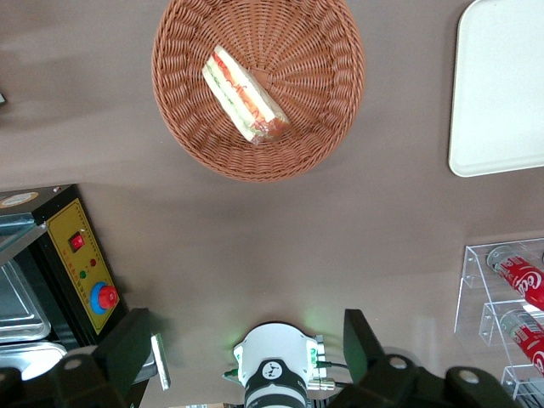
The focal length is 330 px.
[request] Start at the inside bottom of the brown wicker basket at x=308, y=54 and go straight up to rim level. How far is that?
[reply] Approximately 44 mm
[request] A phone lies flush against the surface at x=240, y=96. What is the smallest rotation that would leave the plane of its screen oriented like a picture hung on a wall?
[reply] Approximately 49 degrees
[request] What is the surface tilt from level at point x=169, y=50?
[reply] Approximately 62 degrees
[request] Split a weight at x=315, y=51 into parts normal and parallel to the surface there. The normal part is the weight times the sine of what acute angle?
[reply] Approximately 83 degrees
